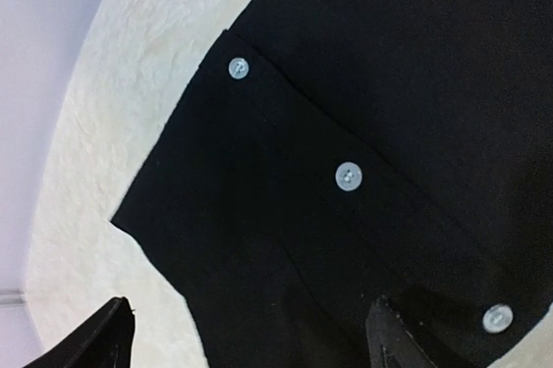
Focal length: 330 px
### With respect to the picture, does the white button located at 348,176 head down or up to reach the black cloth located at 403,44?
Up

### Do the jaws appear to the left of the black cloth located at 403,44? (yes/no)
Yes

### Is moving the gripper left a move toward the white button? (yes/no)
No

